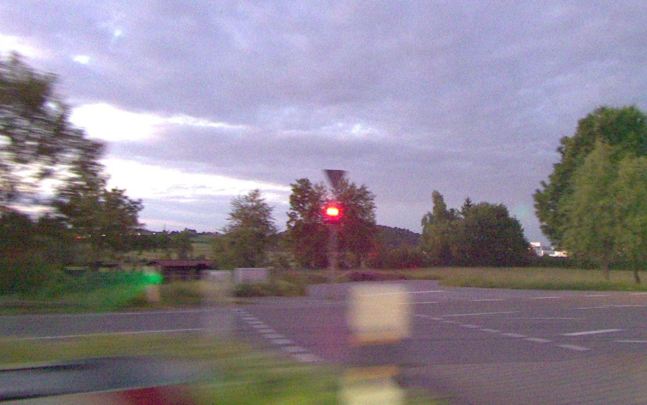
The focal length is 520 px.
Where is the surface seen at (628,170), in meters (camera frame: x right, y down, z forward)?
(17.73, -1.81, 28.90)

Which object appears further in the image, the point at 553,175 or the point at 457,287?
the point at 553,175

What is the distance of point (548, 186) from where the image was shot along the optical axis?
36.9 m

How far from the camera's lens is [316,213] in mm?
79799

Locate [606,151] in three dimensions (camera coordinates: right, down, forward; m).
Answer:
(17.05, -2.99, 30.19)

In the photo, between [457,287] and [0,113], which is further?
[457,287]

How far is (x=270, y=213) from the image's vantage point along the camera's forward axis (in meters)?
72.7

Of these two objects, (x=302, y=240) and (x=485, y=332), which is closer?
(x=485, y=332)

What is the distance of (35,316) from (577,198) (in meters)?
32.3

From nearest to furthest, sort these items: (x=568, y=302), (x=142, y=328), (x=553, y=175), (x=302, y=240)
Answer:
1. (x=142, y=328)
2. (x=568, y=302)
3. (x=553, y=175)
4. (x=302, y=240)

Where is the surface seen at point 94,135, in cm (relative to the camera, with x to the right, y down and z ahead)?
(-710, -196, 1716)

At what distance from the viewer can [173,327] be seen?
1015cm

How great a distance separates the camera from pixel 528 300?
1706 centimetres

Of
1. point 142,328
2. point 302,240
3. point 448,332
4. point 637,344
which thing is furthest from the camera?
point 302,240

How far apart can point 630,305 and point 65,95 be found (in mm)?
18613

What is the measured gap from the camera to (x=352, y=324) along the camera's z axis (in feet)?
34.4

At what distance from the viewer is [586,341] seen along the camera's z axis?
7.98 metres

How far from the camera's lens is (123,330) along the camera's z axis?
9673mm

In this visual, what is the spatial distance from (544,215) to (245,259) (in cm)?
2541

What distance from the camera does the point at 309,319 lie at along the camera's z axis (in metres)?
11.3

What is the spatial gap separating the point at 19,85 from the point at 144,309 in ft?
23.1

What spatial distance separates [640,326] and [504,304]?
5.64m

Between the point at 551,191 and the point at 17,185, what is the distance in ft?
105
